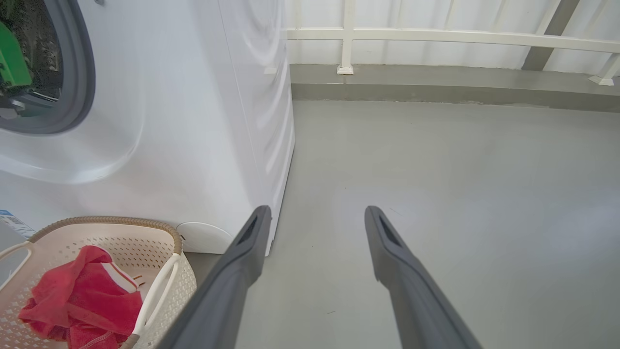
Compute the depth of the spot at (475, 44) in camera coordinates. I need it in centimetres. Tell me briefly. The spot at (475, 44) sits 107.9 cm from the camera.
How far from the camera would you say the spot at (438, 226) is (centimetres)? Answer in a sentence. The spot at (438, 226) has a depth from the camera of 56.7 cm.
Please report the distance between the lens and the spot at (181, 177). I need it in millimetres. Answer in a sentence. The spot at (181, 177) appears at a camera distance of 343 mm.
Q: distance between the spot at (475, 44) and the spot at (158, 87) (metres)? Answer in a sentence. The direct distance between the spot at (475, 44) and the spot at (158, 87) works out to 1.383 m.
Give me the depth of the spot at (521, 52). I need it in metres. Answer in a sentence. Measured from the camera, the spot at (521, 52) is 1.078 m away.
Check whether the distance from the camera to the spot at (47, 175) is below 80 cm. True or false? true
